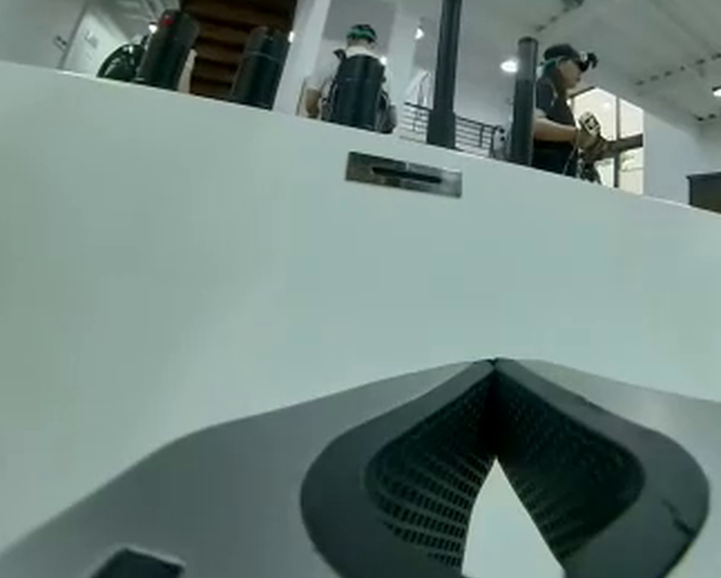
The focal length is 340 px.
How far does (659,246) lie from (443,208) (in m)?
0.354

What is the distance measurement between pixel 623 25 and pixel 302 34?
10.811ft

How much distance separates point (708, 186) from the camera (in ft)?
2.133

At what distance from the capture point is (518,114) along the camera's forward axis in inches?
13.43

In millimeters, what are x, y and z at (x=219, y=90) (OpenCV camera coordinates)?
(-1873, -2222, 3819)

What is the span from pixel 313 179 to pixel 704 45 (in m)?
4.495

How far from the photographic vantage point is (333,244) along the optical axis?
0.298 m

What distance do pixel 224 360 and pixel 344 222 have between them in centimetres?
15.0

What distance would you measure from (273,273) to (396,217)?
0.371ft

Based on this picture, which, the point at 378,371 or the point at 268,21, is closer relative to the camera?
the point at 378,371

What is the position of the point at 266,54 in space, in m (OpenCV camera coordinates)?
(-0.104, -0.207, 0.282)

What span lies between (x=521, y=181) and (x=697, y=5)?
3679mm

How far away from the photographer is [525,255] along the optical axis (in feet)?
1.072

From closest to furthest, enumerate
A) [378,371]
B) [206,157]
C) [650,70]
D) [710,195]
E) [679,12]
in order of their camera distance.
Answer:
[206,157] → [378,371] → [710,195] → [679,12] → [650,70]

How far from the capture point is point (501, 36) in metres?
2.674

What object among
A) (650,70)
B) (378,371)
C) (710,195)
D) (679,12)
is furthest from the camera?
(650,70)

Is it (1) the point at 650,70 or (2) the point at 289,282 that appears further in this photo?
(1) the point at 650,70

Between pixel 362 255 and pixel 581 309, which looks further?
pixel 581 309

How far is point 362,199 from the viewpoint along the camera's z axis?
29.6 cm

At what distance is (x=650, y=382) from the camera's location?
390mm

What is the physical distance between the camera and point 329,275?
30.1cm

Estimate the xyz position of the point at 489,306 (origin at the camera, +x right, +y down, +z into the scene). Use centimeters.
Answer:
(12.5, 2.2, 32.8)

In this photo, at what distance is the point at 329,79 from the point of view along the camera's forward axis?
1644 millimetres
